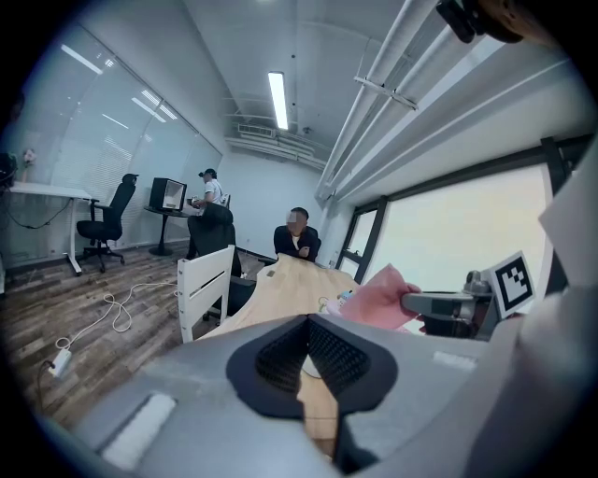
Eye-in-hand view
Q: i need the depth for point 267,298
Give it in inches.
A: 20.3 inches.
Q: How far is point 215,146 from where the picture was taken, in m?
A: 2.685 meters.
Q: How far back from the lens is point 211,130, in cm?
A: 231.4 centimeters.
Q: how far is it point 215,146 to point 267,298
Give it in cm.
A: 387.3 centimeters.
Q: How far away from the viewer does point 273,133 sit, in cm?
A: 260.2 centimeters.
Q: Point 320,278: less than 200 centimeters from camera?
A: Yes.
